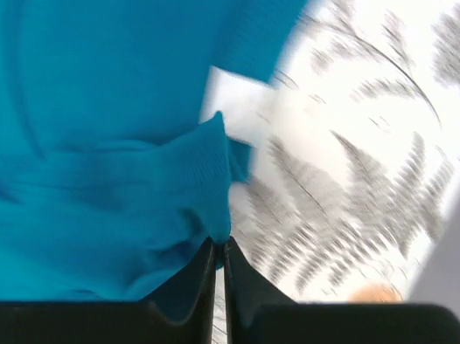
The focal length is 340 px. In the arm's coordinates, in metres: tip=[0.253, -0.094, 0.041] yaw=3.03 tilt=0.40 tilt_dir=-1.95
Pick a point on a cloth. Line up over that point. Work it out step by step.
Cloth: at (87, 180)
Where the gripper would land: (216, 226)
Error right in the picture ≈ -0.060 m
Error up in the picture ≈ 0.019 m
Picture right, in the arm's axes = (cos(yaw), sin(yaw)) = (cos(3.03), sin(3.03)) = (-0.994, 0.111)
Picture up, in the arm's axes = (-sin(yaw), cos(yaw)) = (-0.111, -0.994)
Move = error right * picture right + error up * picture up = -0.060 * (-0.994, 0.111) + 0.019 * (-0.111, -0.994) = (0.058, -0.026) m
Goal = tip + move = (0.253, -0.094) + (0.058, -0.026) = (0.311, -0.120) m
Distance to move = sqrt(0.058^2 + (-0.026)^2) = 0.064 m
Already lined up (within 0.02 m)? 0.064 >= 0.02, so no
